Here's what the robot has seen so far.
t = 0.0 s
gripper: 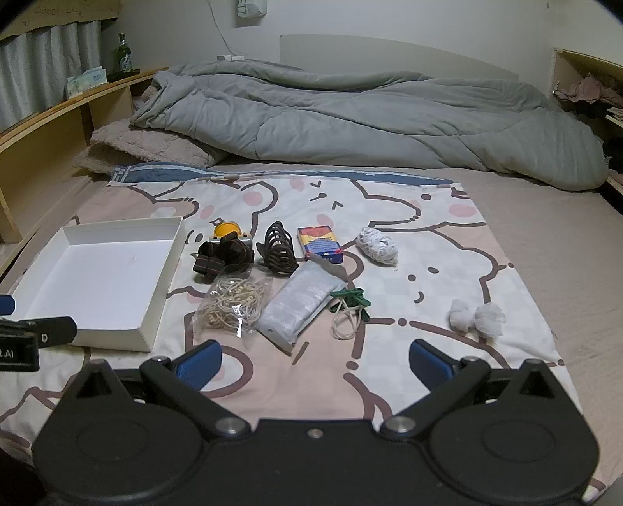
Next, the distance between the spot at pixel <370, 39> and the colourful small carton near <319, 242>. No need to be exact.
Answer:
1063 mm
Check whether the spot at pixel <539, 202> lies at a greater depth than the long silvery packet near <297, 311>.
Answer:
yes
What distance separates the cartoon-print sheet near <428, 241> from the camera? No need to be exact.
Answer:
511 mm
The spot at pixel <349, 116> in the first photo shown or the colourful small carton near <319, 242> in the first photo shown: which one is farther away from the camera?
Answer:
the spot at pixel <349, 116> in the first photo shown
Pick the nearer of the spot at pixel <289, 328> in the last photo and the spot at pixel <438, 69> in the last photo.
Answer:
the spot at pixel <289, 328> in the last photo
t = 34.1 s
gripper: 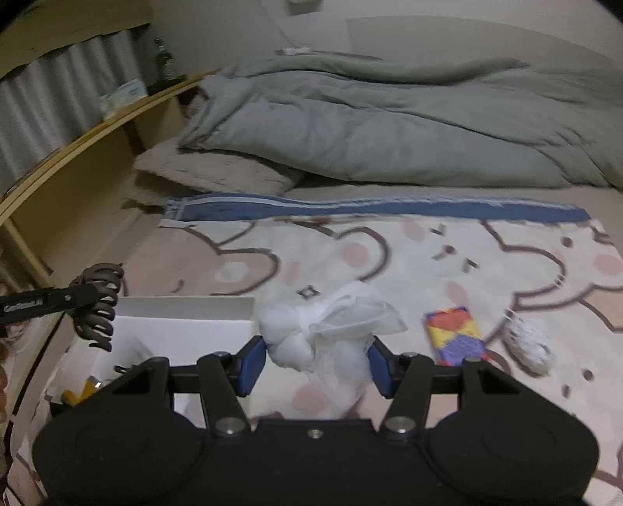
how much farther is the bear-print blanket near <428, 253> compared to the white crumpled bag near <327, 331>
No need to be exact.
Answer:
288 mm
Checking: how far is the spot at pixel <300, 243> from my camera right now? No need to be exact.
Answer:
497 mm
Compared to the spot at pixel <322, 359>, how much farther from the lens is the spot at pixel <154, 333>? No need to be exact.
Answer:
282 mm
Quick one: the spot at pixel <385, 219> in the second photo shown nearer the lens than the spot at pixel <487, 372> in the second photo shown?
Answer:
no
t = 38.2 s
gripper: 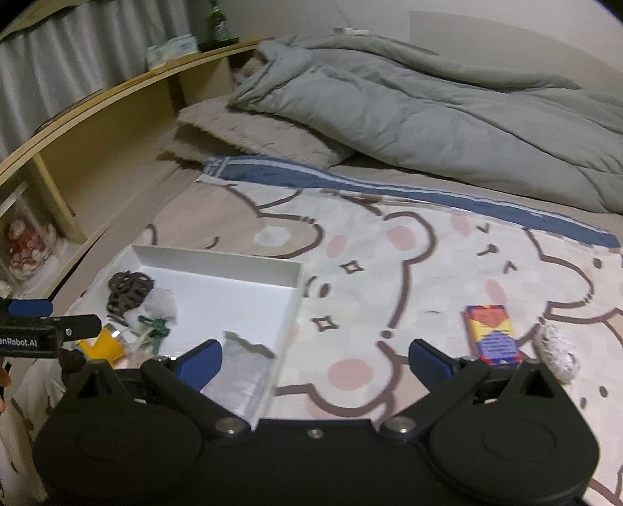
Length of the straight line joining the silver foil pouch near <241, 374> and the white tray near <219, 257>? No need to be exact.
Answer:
179 mm
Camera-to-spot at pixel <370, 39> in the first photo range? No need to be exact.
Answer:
935 mm
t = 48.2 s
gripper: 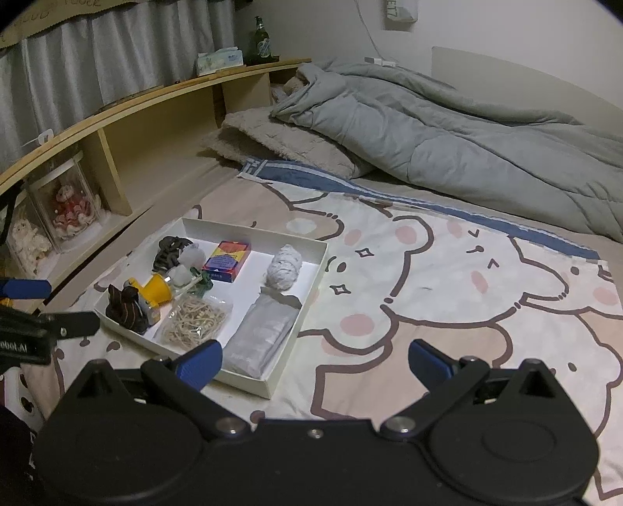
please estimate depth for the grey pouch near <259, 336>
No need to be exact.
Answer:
369 mm
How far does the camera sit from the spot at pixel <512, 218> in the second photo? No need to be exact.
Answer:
431 mm
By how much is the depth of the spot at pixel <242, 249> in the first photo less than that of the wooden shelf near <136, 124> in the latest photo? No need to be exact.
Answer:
324 mm
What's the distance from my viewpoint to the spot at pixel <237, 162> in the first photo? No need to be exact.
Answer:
834 mm
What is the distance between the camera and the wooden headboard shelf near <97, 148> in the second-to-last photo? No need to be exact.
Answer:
654 mm
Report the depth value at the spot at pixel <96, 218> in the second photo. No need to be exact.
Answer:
778 mm
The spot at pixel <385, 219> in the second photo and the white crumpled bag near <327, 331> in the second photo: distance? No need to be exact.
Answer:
370 mm
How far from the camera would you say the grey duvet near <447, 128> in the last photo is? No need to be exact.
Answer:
717 mm
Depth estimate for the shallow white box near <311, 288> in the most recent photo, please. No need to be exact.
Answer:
421 mm
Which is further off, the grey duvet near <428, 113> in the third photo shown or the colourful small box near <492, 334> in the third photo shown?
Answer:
the grey duvet
